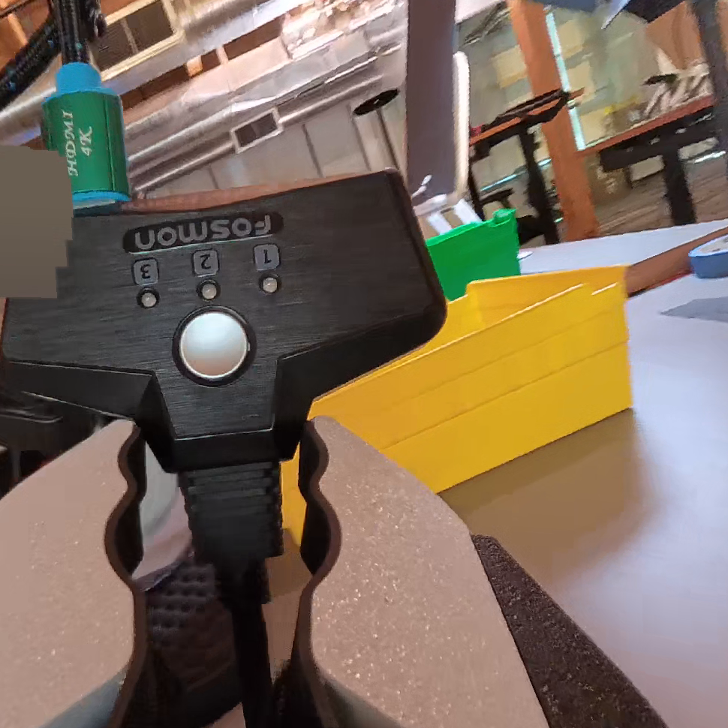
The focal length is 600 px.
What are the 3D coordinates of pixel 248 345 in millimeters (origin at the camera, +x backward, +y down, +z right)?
(-121, -3, -24)

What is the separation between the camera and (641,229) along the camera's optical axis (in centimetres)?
511.6

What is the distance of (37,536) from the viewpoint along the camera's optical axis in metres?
0.08

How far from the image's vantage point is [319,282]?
0.13 metres

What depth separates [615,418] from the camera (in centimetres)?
48.6

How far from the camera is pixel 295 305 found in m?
0.12

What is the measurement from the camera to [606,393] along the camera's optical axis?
48.5 cm

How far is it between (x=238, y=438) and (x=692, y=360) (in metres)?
0.51

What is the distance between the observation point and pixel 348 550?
0.09 metres

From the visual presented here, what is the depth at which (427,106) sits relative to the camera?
129.2cm

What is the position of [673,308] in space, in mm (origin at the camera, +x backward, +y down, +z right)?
(-712, -43, 295)

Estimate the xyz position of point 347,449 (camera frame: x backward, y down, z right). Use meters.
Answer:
(-0.115, 0.017, -0.004)

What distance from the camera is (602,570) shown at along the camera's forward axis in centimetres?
31.2
